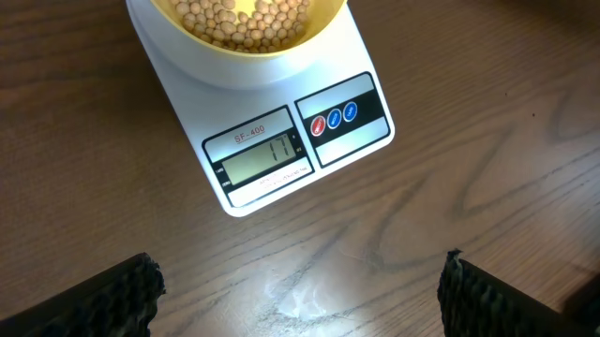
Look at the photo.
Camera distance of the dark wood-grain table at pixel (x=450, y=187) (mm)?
282

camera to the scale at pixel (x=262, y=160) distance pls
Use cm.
22.3

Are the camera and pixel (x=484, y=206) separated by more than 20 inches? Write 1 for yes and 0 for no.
0

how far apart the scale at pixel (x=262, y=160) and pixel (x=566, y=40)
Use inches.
13.7

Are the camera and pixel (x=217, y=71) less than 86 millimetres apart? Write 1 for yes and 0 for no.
0

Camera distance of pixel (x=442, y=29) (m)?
0.283

